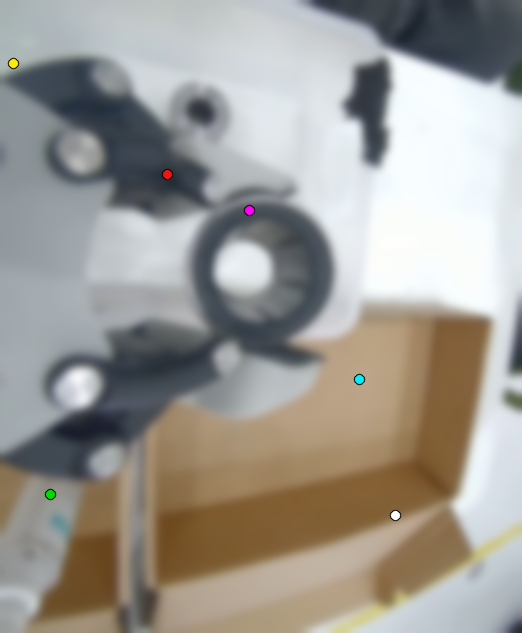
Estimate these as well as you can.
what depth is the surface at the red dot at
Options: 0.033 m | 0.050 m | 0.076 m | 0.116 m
0.076 m
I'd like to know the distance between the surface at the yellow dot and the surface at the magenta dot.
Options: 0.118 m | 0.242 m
0.242 m
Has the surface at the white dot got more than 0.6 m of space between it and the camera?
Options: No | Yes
No
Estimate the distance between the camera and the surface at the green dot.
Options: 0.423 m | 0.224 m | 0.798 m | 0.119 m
0.224 m
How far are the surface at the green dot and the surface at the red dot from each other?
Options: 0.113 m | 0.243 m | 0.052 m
0.243 m
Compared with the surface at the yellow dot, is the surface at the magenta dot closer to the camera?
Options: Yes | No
Yes
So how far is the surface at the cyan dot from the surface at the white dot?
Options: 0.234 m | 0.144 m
0.144 m
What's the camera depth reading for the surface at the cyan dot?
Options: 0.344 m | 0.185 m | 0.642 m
0.344 m
